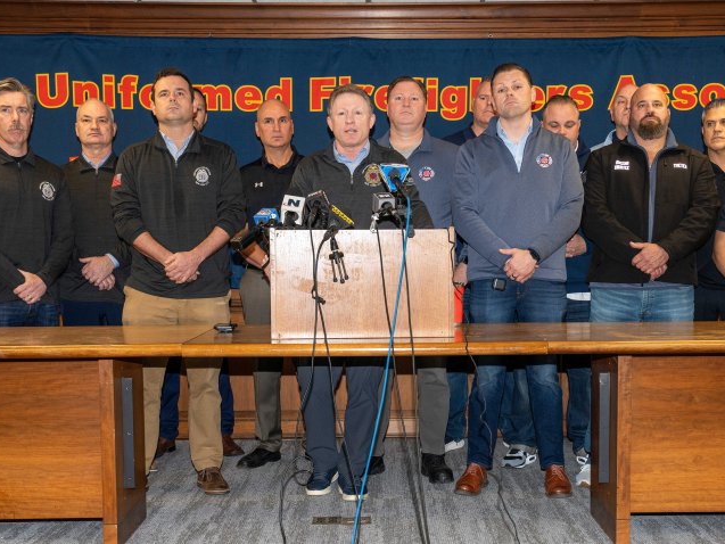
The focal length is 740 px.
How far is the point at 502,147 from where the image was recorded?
330 cm

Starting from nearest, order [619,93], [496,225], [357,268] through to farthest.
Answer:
[357,268] < [496,225] < [619,93]

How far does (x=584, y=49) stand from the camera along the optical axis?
4.41m

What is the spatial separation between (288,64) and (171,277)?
1786 mm

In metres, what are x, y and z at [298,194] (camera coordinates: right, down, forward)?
(-0.27, -0.33, 3.08)

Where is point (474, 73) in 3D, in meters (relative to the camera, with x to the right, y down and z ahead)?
(0.68, -1.21, 4.45)

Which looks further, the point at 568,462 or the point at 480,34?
the point at 480,34

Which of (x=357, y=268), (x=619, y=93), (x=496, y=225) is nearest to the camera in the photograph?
(x=357, y=268)

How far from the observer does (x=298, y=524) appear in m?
2.83

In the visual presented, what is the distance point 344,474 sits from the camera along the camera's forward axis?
10.3 feet

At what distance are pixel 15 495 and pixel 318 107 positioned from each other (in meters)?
2.74

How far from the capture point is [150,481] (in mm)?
3439

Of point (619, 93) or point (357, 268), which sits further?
point (619, 93)

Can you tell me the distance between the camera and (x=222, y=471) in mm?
3598

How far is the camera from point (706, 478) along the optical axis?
2604 millimetres

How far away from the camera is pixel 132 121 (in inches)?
176

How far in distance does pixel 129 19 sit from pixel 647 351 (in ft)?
11.9

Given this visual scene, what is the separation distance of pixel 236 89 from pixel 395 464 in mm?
2403

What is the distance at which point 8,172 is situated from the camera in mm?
3465

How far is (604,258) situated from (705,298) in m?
0.69

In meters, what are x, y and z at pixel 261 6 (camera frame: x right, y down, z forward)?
(-0.61, -1.60, 4.44)

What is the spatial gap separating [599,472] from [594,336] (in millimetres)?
589

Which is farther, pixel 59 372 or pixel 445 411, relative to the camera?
pixel 445 411
